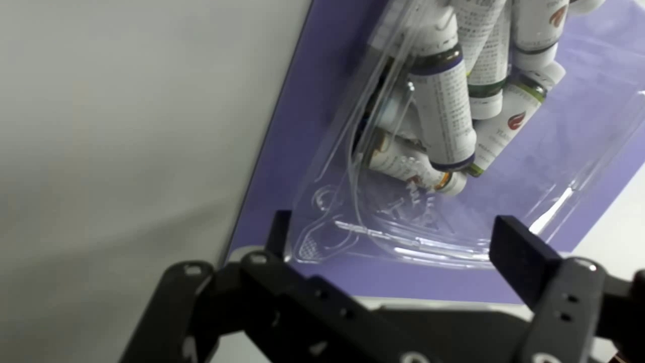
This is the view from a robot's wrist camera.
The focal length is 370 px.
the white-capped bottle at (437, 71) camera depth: 6.2 inches
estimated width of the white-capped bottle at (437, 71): 0.9 inches
